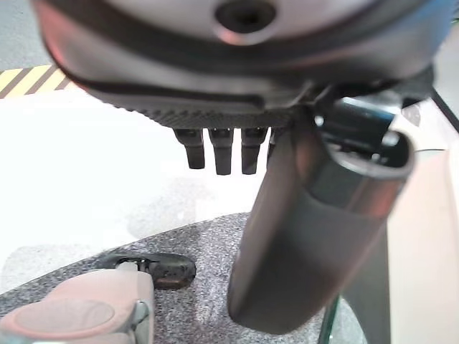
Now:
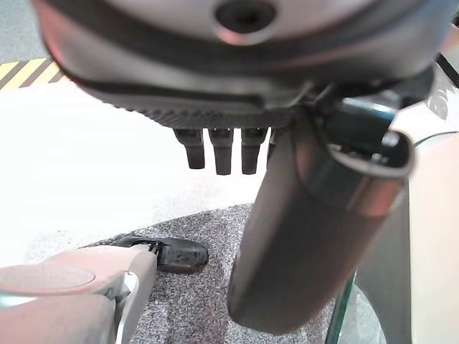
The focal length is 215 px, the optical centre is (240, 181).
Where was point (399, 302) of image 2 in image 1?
[380, 318]
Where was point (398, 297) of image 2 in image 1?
[379, 313]
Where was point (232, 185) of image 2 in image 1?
[218, 196]
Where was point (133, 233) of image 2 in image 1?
[118, 250]
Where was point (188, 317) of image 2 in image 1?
[177, 333]
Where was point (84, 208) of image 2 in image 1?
[64, 226]
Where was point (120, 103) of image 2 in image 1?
on the gripper
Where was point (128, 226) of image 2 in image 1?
[112, 243]
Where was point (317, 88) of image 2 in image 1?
on the gripper
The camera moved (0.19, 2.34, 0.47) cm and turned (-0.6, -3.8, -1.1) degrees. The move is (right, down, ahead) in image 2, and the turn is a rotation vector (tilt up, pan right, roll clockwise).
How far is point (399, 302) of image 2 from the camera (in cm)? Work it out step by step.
Match in image 1: (380, 318)
Lens distortion: small
Corrected for the turn = (380, 318) rotated by (0.6, 3.8, 1.1) degrees = (397, 324)
Shift in y = 324 − 302 = 22 px
Pixels from centre = 324 − 181 = 143 px
Depth = (focal length × move down − pixels from centre × move ahead) ÷ shift = (215 × 2.34 − 143 × 0.47) ÷ 22 = (503.1 − 67.21) ÷ 22 = 435.89 ÷ 22 = 19.8 cm
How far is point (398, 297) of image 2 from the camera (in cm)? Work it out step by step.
Match in image 1: (379, 313)
Lens distortion: small
Corrected for the turn = (379, 313) rotated by (0.6, 3.8, 1.1) degrees = (396, 319)
Shift in y = 319 − 297 = 22 px
Pixels from centre = 319 − 181 = 138 px
Depth = (focal length × move down − pixels from centre × move ahead) ÷ shift = (215 × 2.34 − 138 × 0.47) ÷ 22 = (503.1 − 64.86) ÷ 22 = 438.24 ÷ 22 = 19.9 cm
